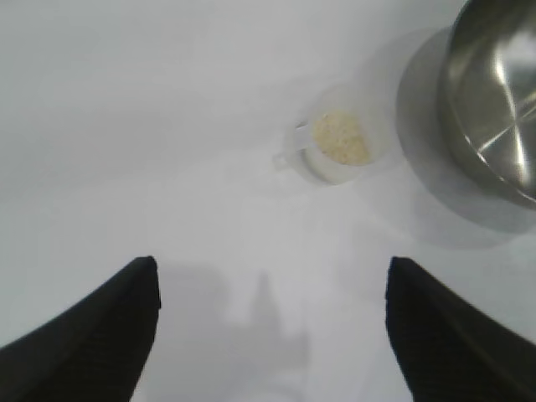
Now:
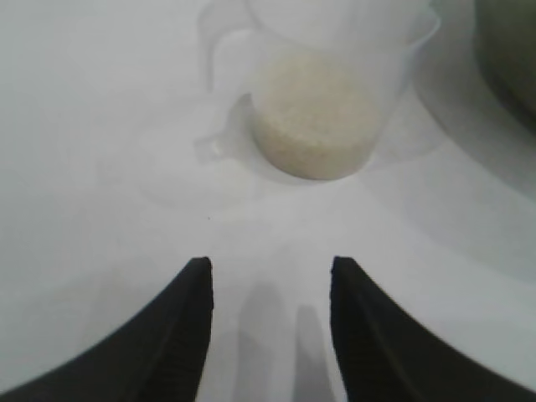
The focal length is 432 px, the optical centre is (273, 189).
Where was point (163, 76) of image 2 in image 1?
[252, 108]
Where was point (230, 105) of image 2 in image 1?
[290, 132]
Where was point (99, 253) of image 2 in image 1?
[231, 219]
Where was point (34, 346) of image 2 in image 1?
[212, 258]
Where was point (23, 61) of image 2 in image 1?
[174, 95]
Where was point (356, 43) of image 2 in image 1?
[368, 82]
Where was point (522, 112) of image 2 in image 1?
[448, 150]
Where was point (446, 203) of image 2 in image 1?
[395, 200]
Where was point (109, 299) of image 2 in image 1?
[238, 240]
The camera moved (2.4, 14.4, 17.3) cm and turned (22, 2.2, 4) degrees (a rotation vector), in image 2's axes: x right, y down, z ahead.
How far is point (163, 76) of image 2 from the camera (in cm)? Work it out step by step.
Match in image 1: (252, 108)
Lens distortion: small
Without the rotation = (252, 108) rotated by (-22, -2.2, -4) degrees = (235, 278)
Disparity in y = 278 - 76 = 202 px
Pixels from centre = 278 - 189 = 89 px
Depth = (focal length × move down - pixels from centre × move ahead) / disparity = (432 × 14.4 - 89 × 17.3) / 202 = (6220.8 - 1539.7) / 202 = 4681.1 / 202 = 23.2 cm
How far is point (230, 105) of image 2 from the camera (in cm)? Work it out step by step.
Match in image 1: (290, 132)
Lens distortion: small
Without the rotation = (290, 132) rotated by (-22, -2.2, -4) degrees = (275, 300)
Disparity in y = 300 - 105 = 195 px
Pixels from centre = 300 - 189 = 111 px
Depth = (focal length × move down - pixels from centre × move ahead) / disparity = (432 × 14.4 - 111 × 17.3) / 195 = (6220.8 - 1920.3) / 195 = 4300.5 / 195 = 22.1 cm
